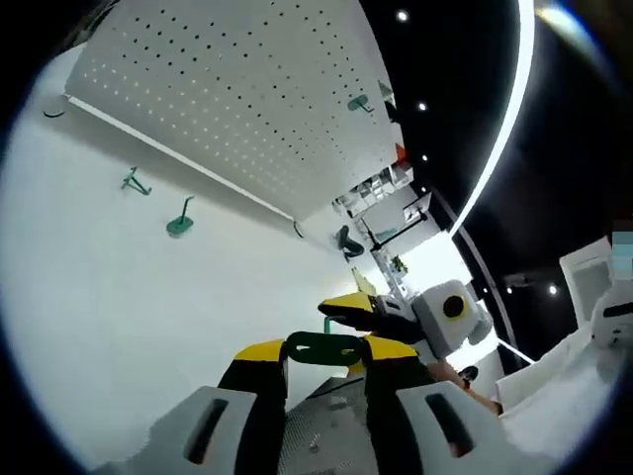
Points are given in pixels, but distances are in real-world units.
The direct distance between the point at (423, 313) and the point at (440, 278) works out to 5.5 m.
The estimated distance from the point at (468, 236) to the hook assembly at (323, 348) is 5.4 m.
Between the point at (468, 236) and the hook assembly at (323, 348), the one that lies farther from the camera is the point at (468, 236).
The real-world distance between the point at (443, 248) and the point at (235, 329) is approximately 5.8 m.
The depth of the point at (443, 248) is 4.9 m.
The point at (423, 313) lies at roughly 0.2 m from the camera.
